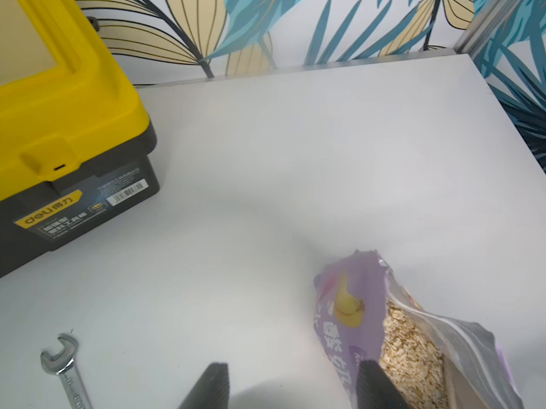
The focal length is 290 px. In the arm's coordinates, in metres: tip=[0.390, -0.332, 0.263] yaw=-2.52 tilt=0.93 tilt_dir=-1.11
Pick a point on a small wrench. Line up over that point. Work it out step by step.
Small wrench: at (60, 365)
Where the gripper would land: (244, 359)
Error right in the picture ≈ -0.177 m
Error up in the picture ≈ -0.005 m
Picture right, in the arm's axes = (cos(yaw), sin(yaw)) = (cos(-2.52), sin(-2.52)) = (-0.813, -0.582)
Picture up, in the arm's axes = (-sin(yaw), cos(yaw)) = (0.582, -0.813)
Move = error right × picture right + error up × picture up = -0.177 × (-0.813, -0.582) + (-0.005) × (0.582, -0.813) = (0.141, 0.107) m
New position = tip + move = (0.390, -0.332) + (0.141, 0.107) = (0.531, -0.225) m
Length of the move = √(0.141² + 0.107²) = 0.177 m
Already lined up (within 0.02 m)? 0.177 ≥ 0.02, so no
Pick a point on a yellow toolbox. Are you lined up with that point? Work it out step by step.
Yellow toolbox: at (17, 138)
Where the gripper would land: (244, 359)
Error right in the picture ≈ -0.169 m
Error up in the picture ≈ 0.128 m
Picture right, in the arm's axes = (cos(yaw), sin(yaw)) = (cos(-2.52), sin(-2.52)) = (-0.813, -0.582)
Picture up, in the arm's axes = (-sin(yaw), cos(yaw)) = (0.582, -0.813)
Move = error right × picture right + error up × picture up = -0.169 × (-0.813, -0.582) + 0.128 × (0.582, -0.813) = (0.212, -0.006) m
New position = tip + move = (0.390, -0.332) + (0.212, -0.006) = (0.602, -0.338) m
Length of the move = √(0.212² + (-0.006)²) = 0.212 m
Lined up (within 0.02 m)? 0.212 ≥ 0.02, so no
